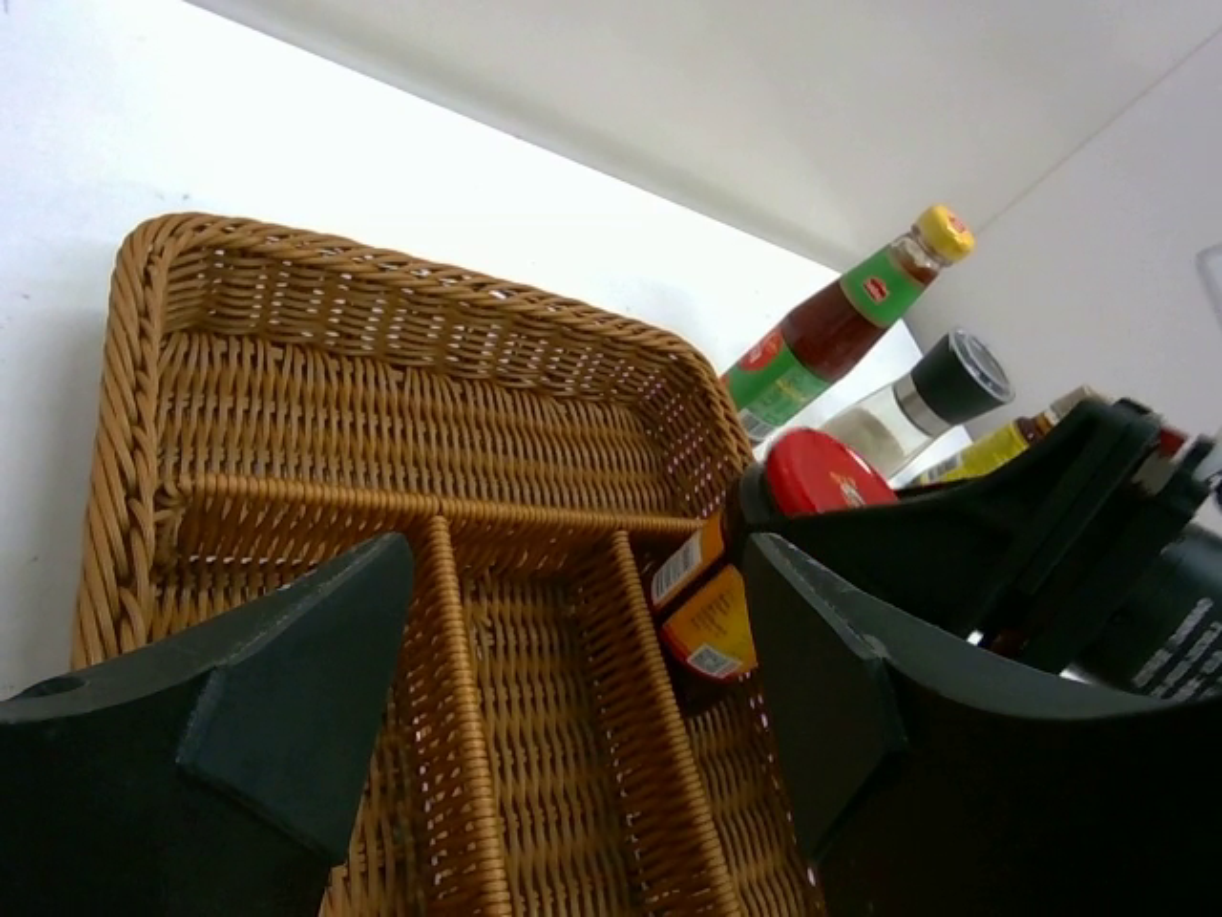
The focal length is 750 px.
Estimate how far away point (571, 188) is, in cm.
57.8
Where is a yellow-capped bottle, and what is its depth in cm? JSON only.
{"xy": [825, 335], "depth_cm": 43.8}
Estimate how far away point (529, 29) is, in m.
0.543
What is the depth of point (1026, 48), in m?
0.647
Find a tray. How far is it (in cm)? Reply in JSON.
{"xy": [316, 392], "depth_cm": 33.1}
